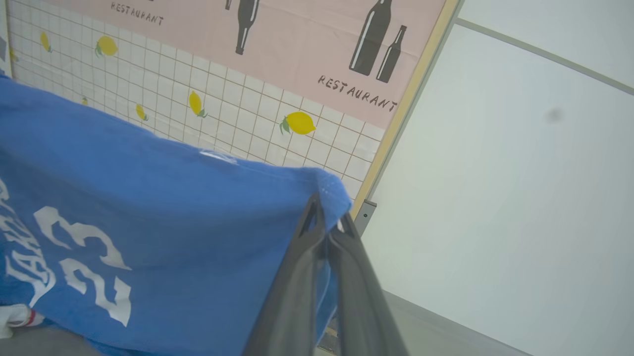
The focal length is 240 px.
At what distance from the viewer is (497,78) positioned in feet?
1.910

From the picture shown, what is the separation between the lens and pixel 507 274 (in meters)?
0.724

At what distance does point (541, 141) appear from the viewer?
0.597 meters

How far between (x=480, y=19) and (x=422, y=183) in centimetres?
42.3

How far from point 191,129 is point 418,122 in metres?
0.613

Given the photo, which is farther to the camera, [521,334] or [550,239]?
[521,334]

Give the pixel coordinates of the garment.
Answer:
(163, 208)

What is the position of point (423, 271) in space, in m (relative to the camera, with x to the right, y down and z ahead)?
(0.346, 0.306, 0.797)

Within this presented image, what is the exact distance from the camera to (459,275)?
767mm

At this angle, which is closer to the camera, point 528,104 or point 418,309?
point 528,104

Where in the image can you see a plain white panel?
(496, 197)

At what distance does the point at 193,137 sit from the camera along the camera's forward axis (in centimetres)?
66.5

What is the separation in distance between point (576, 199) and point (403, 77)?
57.8cm

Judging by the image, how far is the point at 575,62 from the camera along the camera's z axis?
527 millimetres

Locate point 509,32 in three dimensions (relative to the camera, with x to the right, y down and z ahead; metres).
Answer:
(0.443, -0.335, 0.548)

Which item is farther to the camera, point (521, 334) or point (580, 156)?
point (521, 334)

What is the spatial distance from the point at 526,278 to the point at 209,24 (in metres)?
1.099

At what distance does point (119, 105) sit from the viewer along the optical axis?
2.306 feet

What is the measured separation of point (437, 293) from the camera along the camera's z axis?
2.651 feet
